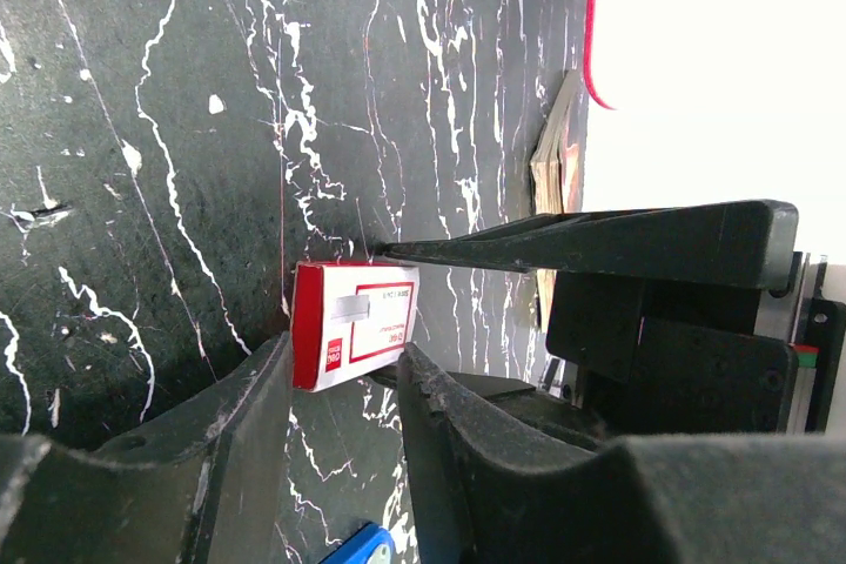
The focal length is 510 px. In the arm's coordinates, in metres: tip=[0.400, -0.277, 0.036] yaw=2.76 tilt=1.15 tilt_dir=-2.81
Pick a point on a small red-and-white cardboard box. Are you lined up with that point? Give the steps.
Small red-and-white cardboard box: pixel (353, 299)
Where the gripper would land if it went straight down: (315, 341)
Gap right in the picture ≈ 0.020 m
Gap up in the picture ≈ 0.009 m
Picture right, in the arm's axes = (cos(yaw), sin(yaw)) = (cos(2.76), sin(2.76)) = (-0.928, 0.372)
Picture up, in the arm's axes = (-sin(yaw), cos(yaw)) = (-0.372, -0.928)
Move = gap right × picture right + gap up × picture up = 0.020 × (-0.928, 0.372) + 0.009 × (-0.372, -0.928) = (-0.022, -0.001) m
Target = tip + move = (0.400, -0.277) + (-0.022, -0.001) = (0.378, -0.278) m
Distance to move = √((-0.022)² + (-0.001)²) = 0.022 m
Lined up (within 0.02 m)? 0.022 ≥ 0.02, so no
